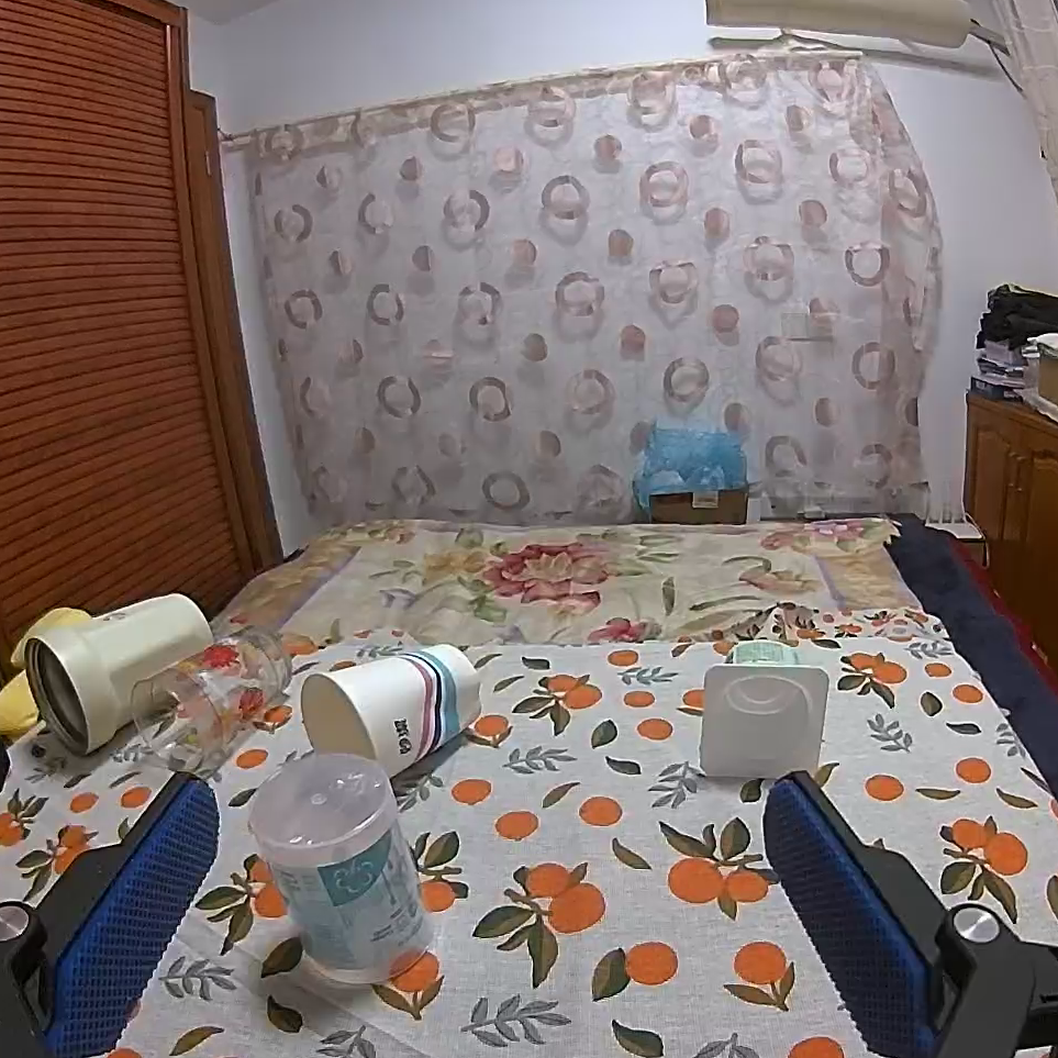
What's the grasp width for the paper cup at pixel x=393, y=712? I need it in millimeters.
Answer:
~60mm
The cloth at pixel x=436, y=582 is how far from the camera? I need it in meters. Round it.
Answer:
~1.37m
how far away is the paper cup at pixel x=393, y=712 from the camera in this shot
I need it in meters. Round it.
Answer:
~0.34m
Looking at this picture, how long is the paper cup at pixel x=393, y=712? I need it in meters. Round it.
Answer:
~0.10m
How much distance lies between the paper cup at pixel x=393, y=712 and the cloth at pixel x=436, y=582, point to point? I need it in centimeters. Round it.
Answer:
~104cm
